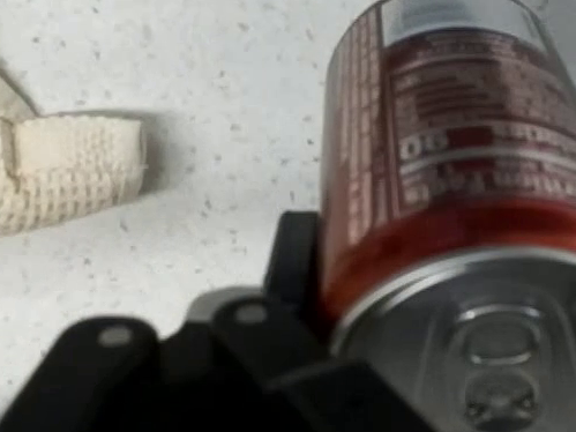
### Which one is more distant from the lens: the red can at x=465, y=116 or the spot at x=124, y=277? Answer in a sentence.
Between the red can at x=465, y=116 and the spot at x=124, y=277, the greater distance from the camera belongs to the spot at x=124, y=277.

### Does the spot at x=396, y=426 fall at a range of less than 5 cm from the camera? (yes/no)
No

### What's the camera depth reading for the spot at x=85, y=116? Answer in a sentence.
The range from the camera to the spot at x=85, y=116 is 27.9 cm.

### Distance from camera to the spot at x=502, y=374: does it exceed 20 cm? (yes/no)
No

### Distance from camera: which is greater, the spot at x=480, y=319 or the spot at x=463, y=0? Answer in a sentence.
Comparing the spot at x=463, y=0 and the spot at x=480, y=319, the more distant object is the spot at x=463, y=0.

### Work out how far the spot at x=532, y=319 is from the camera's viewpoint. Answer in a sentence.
Along the camera's viewing axis, the spot at x=532, y=319 is 12.9 cm out.

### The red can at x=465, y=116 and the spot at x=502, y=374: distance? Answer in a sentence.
The segment joining the red can at x=465, y=116 and the spot at x=502, y=374 has a length of 4.4 cm.

